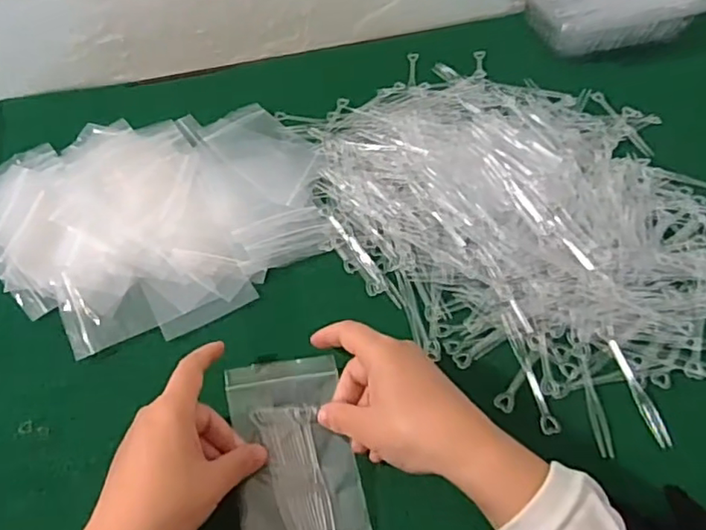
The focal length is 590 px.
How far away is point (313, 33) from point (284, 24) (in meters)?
0.036

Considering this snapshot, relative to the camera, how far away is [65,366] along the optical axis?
1.430 ft

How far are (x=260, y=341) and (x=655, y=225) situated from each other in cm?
32.7

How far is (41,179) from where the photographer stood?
1.631ft

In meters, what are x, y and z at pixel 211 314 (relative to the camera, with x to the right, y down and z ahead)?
(-0.113, 0.039, 0.466)

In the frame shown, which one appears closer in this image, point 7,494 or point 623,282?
point 7,494

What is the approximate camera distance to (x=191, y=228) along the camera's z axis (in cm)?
49.8

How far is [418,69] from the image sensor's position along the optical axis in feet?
2.109

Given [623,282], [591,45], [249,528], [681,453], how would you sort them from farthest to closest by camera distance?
1. [591,45]
2. [623,282]
3. [681,453]
4. [249,528]

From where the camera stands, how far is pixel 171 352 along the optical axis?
1.472 feet

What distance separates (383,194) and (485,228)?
3.44 inches

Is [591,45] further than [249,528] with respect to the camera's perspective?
Yes

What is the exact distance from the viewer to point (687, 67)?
0.663 meters

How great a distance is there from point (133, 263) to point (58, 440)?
0.486 feet

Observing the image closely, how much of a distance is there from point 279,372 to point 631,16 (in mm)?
482

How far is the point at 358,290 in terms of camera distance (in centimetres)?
48.8

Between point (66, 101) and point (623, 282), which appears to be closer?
point (623, 282)

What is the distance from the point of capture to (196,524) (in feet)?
1.112

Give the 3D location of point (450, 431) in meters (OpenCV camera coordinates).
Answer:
(0.053, 0.094, 0.363)

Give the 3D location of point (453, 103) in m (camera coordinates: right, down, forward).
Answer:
(0.096, -0.161, 0.602)

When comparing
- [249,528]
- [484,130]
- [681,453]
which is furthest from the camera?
[484,130]

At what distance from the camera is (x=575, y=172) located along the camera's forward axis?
530 millimetres

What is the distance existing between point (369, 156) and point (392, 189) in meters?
0.045
